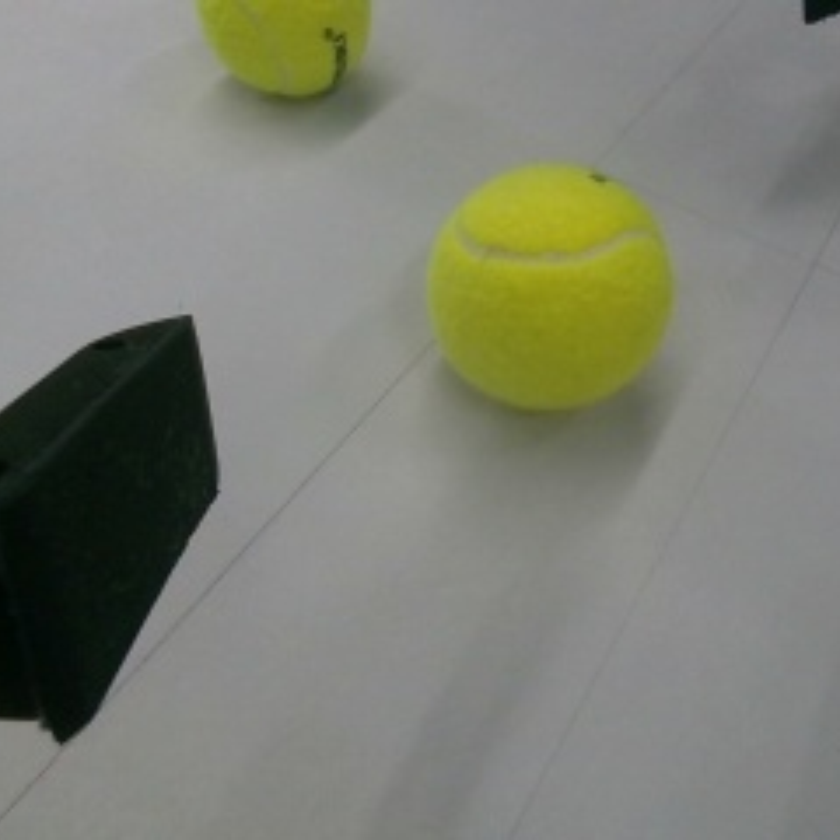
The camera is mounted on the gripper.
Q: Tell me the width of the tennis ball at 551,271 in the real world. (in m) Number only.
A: 0.062
